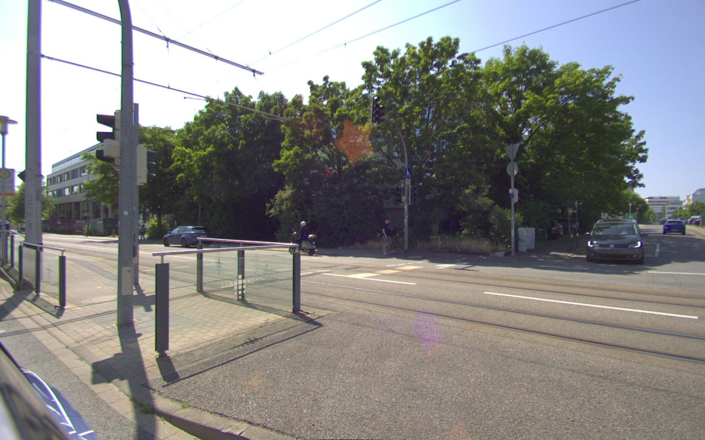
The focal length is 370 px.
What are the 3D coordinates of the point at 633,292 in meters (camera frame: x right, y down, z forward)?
(5.27, 1.32, 6.74)

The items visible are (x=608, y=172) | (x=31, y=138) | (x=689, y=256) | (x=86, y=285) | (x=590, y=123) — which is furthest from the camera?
(x=608, y=172)

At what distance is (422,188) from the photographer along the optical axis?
1958 centimetres

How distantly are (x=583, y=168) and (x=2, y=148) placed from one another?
27861mm

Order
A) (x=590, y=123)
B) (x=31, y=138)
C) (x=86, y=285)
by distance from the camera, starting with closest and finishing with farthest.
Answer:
(x=86, y=285), (x=31, y=138), (x=590, y=123)

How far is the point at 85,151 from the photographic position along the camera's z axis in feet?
114

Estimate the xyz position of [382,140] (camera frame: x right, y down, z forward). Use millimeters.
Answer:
(1747, -3805, 18349)

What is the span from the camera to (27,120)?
923 cm

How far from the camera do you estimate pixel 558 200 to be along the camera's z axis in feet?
87.2

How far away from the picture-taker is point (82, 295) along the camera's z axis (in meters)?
7.17

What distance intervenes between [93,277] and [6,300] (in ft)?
7.07

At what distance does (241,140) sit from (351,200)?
13.1m

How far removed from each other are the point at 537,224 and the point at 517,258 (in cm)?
604

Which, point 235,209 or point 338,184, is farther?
point 235,209

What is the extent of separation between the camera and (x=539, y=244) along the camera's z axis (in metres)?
19.4

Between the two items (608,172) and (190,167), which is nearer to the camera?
(608,172)

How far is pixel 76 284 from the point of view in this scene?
8335 mm

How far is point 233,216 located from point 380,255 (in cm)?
1700

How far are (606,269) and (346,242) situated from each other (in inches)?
525

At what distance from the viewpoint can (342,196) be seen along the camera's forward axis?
20571 mm

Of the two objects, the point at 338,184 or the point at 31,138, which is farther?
the point at 338,184

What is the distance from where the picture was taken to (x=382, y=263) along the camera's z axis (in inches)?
502

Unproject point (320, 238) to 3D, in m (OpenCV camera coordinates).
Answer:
(-1.29, 0.94, 17.46)
